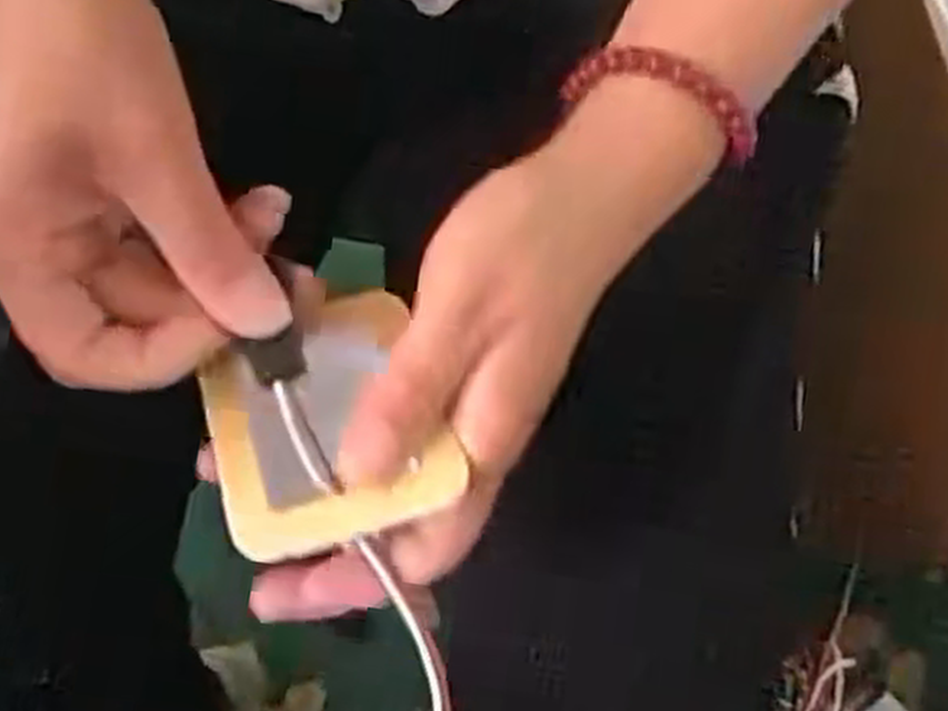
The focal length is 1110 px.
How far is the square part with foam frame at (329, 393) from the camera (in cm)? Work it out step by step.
Edge pixels: (228, 530), (463, 446)
Actual size ≈ 6.8 cm
Size in the image = √((463 - 228)² + (530 - 446)²) = 250 px
Distance from the camera = focal length · actual size / size in the image = 1110 · 6.8 / 250 = 30.2 cm
